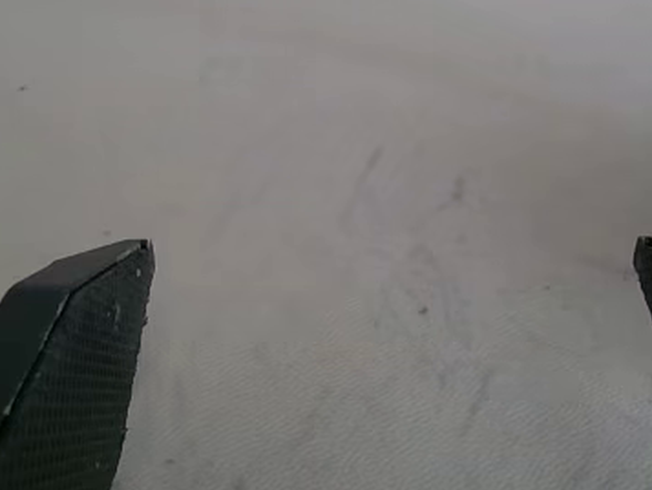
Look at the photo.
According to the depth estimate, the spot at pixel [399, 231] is 16cm from the camera.
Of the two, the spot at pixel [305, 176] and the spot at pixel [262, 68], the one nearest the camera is the spot at pixel [305, 176].
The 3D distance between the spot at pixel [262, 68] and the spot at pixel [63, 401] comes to 15cm.
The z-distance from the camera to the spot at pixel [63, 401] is 7cm.
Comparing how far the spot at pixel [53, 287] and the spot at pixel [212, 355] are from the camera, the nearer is the spot at pixel [53, 287].
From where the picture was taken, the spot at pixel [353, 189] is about 17cm away.
